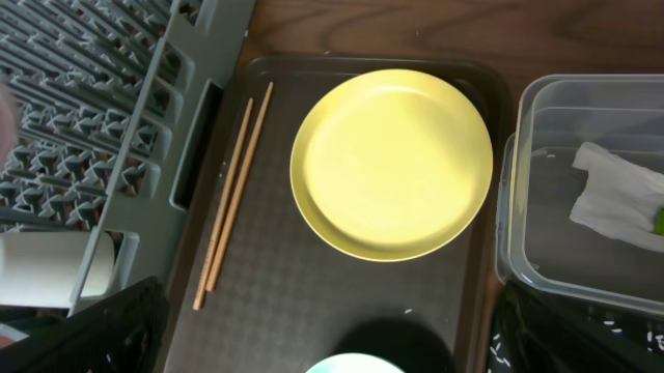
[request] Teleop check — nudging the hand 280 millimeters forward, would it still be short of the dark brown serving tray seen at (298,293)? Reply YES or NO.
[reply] NO
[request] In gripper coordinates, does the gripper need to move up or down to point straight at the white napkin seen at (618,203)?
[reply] down
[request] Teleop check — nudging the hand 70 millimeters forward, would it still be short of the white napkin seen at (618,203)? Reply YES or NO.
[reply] YES
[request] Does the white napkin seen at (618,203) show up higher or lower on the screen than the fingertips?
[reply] higher
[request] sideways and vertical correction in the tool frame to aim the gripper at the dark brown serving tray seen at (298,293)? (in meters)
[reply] left 0.031, down 0.159
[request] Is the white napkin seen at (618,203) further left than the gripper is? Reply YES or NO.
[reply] NO
